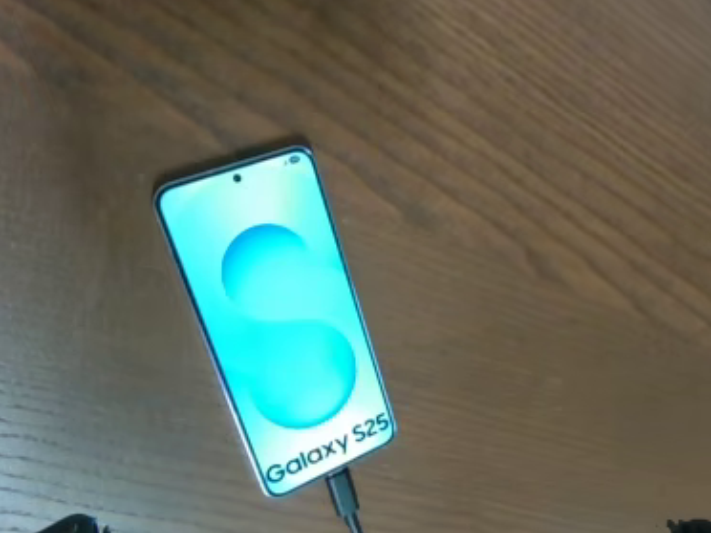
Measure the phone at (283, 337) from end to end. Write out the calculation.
Real size ≈ 14.3 cm
Edges: (229, 166), (326, 472)
Apparent size = sqrt((326 - 229)^2 + (472 - 166)^2) = 321 px
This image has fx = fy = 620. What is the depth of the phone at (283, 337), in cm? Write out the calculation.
Distance = focal length * real size / apparent size = 620 * 14.3 / 321 = 27.6 cm
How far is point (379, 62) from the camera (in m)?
0.28
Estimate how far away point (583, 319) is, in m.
0.36
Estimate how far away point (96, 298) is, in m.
0.24
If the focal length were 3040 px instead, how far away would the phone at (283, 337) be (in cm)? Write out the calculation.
Distance = focal length * real size / apparent size = 3040 * 14.3 / 321 = 135.4 cm
